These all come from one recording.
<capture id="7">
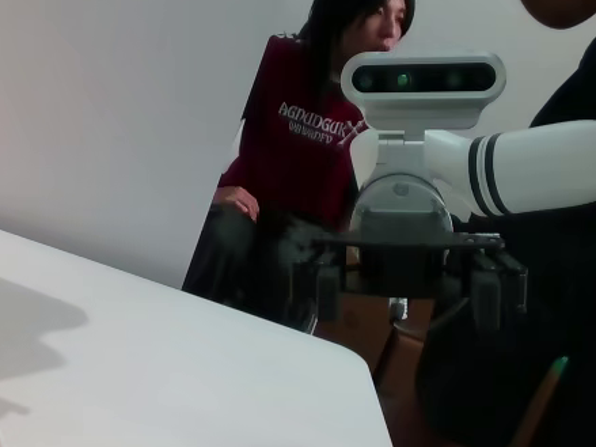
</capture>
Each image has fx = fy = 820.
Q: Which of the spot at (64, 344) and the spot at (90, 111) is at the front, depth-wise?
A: spot at (64, 344)
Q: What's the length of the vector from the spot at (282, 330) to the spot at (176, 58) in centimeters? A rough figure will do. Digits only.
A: 29
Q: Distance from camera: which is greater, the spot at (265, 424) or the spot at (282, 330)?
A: spot at (282, 330)
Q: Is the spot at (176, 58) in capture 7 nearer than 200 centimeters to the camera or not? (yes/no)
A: yes
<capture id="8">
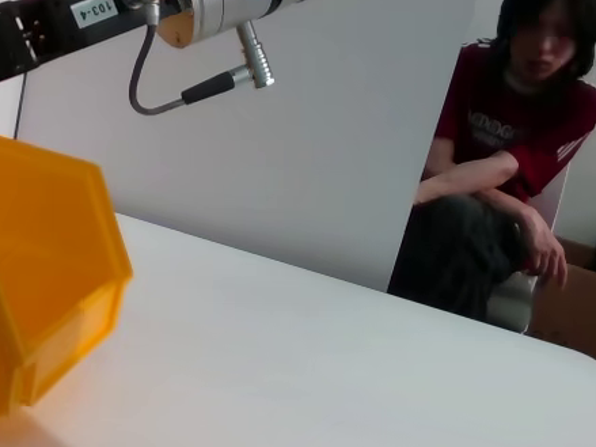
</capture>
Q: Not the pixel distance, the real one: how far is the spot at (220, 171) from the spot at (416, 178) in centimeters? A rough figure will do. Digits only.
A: 19
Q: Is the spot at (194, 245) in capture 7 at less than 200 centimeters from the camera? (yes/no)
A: yes
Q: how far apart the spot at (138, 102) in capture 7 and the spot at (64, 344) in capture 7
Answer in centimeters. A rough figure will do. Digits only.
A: 28
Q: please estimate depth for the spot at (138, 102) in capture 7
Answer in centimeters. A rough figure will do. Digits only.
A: 81
